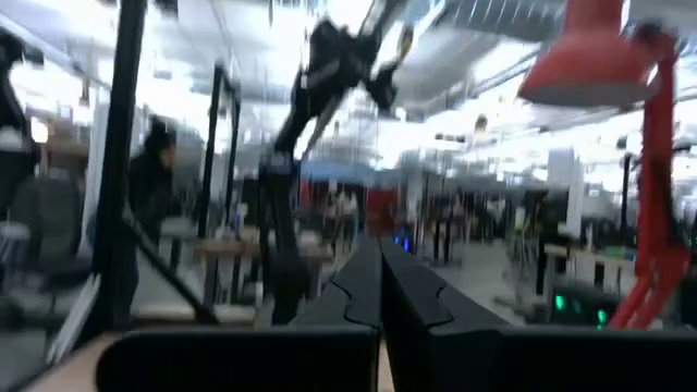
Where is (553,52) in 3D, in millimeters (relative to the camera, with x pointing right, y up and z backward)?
(209, 144, -356)

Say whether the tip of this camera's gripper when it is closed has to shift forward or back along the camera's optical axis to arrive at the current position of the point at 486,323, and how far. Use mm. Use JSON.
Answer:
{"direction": "back", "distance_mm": 51}

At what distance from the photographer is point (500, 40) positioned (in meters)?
3.548

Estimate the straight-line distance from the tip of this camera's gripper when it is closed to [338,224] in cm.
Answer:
421.0

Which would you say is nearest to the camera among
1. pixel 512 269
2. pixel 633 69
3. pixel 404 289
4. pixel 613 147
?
pixel 404 289

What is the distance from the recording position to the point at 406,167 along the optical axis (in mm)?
4470

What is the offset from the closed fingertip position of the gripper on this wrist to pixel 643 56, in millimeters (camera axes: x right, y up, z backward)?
(265, 147, -218)

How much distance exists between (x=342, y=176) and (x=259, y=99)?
1321 mm

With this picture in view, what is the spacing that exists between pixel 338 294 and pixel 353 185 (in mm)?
4281

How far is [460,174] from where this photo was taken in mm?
4466

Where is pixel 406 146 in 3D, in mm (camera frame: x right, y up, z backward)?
(750, 606, -4481)

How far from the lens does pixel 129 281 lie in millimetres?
725

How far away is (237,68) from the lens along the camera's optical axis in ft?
11.892

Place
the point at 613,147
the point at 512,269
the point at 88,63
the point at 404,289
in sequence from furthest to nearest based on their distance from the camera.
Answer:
the point at 512,269 > the point at 613,147 > the point at 88,63 > the point at 404,289

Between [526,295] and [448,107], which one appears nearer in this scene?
[526,295]

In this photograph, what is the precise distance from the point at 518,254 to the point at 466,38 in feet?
8.163

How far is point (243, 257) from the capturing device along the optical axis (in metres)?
1.909

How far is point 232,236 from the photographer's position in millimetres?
2149

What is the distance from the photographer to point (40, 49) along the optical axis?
3.235 m

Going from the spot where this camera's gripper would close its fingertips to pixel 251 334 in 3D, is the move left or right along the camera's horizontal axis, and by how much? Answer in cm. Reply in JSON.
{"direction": "left", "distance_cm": 2.0}

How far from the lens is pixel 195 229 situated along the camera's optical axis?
2.175 metres

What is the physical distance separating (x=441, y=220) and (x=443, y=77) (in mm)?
1742

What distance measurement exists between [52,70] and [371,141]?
3.239 meters

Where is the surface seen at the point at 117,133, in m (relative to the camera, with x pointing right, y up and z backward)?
(-0.449, 0.119, -0.684)

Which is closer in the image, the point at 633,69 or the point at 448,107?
the point at 633,69

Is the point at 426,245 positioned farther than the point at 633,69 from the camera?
Yes

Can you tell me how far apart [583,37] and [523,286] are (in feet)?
13.956
